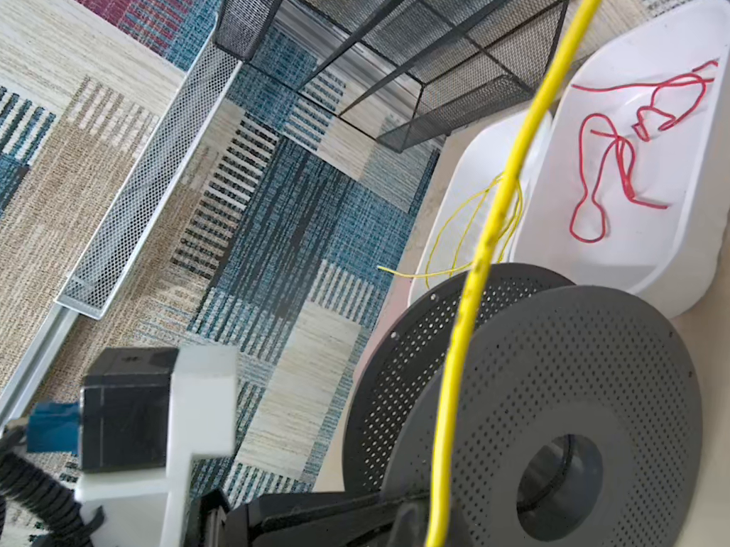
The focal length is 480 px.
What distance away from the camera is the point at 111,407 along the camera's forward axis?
154 mm

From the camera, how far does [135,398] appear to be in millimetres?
155

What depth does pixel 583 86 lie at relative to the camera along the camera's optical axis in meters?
0.433

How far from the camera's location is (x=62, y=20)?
690mm

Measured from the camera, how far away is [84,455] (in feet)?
0.510

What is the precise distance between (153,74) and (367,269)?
16.68 inches

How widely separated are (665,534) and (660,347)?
4.12 inches

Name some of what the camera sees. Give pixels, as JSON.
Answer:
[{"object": "cable", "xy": [486, 252]}]

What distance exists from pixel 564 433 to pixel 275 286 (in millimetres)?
622

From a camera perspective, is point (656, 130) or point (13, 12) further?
point (13, 12)

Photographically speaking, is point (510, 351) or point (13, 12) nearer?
point (510, 351)

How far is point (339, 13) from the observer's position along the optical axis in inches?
27.79

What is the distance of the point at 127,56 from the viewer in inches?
28.35

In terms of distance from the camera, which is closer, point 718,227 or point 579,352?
point 579,352

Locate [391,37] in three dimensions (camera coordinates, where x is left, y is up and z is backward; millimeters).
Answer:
(-44, 333, -713)

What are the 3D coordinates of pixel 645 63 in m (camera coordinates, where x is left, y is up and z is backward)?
(-0.255, 0.178, -0.400)

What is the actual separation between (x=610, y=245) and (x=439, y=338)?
230 millimetres

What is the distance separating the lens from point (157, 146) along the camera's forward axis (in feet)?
2.244
